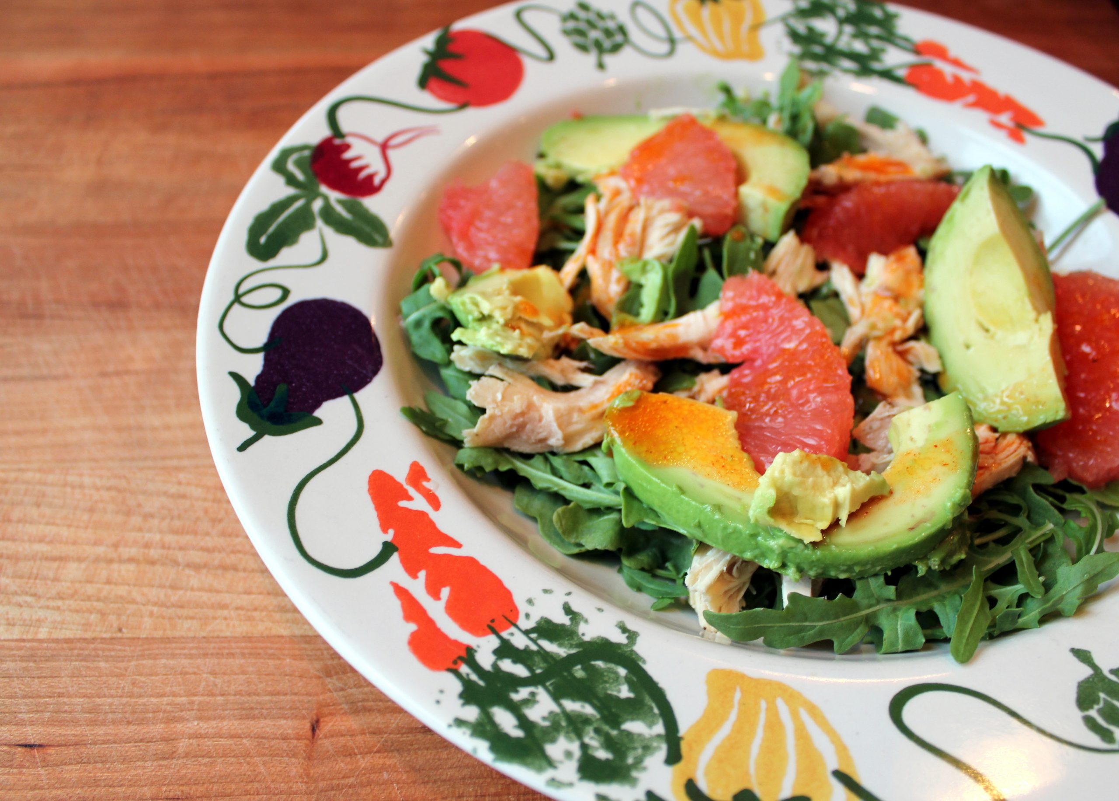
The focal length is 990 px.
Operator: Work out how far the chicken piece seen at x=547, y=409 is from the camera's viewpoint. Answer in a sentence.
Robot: From where the picture was taken, the chicken piece seen at x=547, y=409 is about 28 cm away.
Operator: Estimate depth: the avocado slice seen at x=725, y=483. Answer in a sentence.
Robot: The avocado slice seen at x=725, y=483 appears at a camera distance of 24 cm.
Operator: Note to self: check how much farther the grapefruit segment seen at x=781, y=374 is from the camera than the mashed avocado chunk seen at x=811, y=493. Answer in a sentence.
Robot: The distance from the camera to the grapefruit segment seen at x=781, y=374 exceeds that to the mashed avocado chunk seen at x=811, y=493 by 4 cm.
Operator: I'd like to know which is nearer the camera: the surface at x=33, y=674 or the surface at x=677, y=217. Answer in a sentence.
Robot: Of the surface at x=33, y=674 and the surface at x=677, y=217, nearest the camera position is the surface at x=33, y=674.
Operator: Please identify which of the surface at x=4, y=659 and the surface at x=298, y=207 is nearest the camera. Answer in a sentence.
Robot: Of the surface at x=4, y=659 and the surface at x=298, y=207, the one in front from the camera's view is the surface at x=4, y=659.
